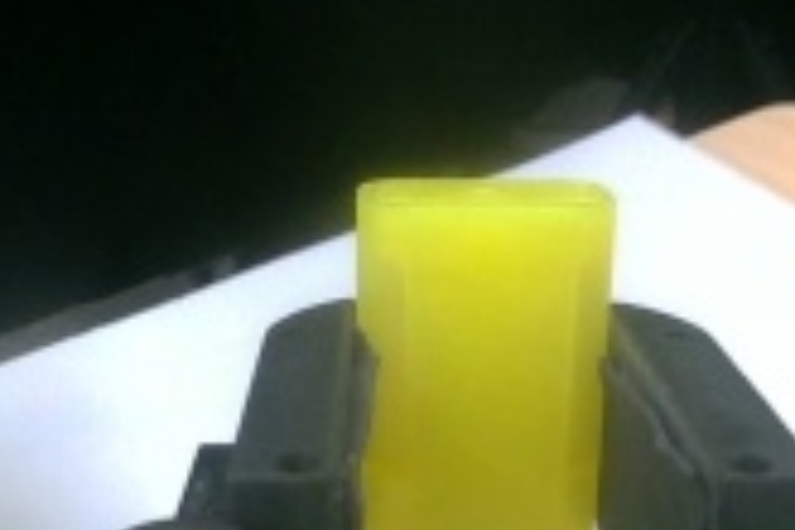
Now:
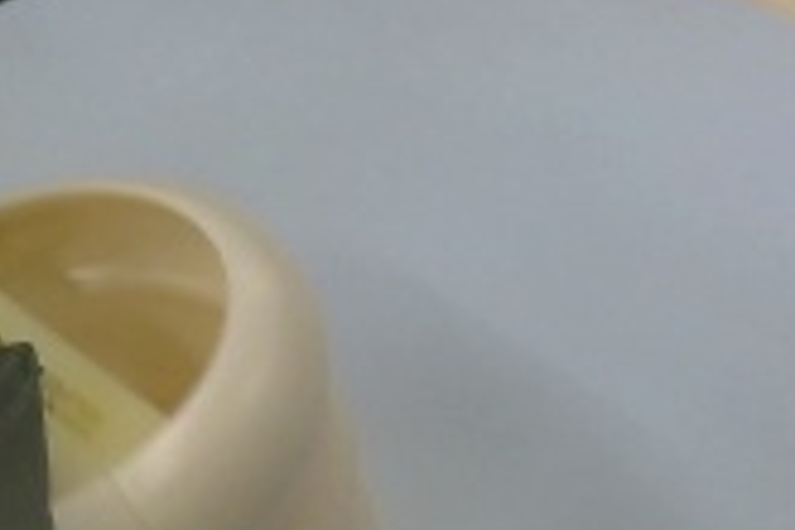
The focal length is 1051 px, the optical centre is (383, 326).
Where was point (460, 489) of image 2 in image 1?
out of view
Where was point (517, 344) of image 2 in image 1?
out of view
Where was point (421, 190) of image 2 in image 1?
out of view
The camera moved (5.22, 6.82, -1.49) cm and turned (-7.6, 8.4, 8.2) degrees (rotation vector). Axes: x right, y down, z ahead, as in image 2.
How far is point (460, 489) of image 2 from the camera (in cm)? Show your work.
In image 1: out of view, so can't triangulate
Depth by eye ≈ 26.4 cm
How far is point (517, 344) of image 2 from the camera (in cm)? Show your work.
In image 1: out of view, so can't triangulate
Depth by eye ≈ 29.2 cm
